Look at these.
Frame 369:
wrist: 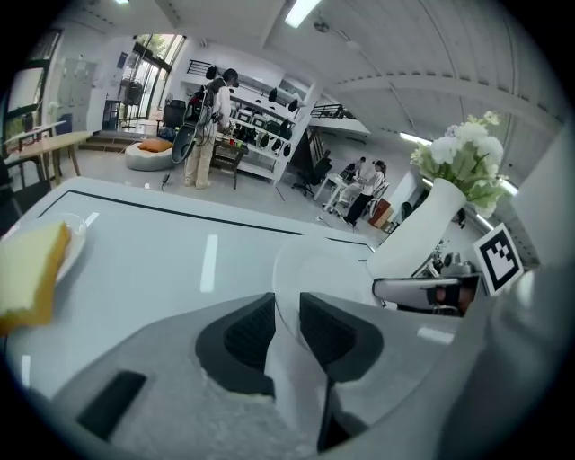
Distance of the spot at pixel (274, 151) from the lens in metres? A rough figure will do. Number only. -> 2.8
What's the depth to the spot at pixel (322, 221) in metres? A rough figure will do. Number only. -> 2.6
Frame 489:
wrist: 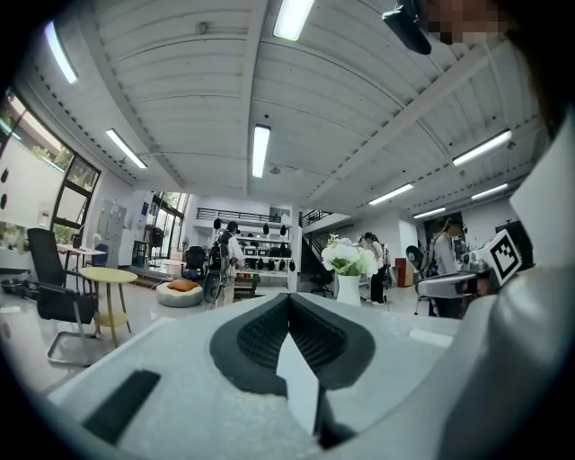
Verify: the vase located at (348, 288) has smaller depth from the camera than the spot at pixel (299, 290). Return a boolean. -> true
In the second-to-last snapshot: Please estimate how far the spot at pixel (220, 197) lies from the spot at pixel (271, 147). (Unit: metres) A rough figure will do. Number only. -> 1.5
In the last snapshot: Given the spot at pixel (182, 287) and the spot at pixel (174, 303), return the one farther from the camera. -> spot at pixel (182, 287)
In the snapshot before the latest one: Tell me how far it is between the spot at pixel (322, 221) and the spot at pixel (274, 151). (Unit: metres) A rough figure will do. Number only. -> 1.8
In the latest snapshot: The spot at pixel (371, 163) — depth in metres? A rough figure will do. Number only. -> 2.3
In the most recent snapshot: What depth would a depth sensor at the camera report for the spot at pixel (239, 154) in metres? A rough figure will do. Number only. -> 2.4
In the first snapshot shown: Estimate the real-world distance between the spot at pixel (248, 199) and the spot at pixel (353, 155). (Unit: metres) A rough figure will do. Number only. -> 4.9
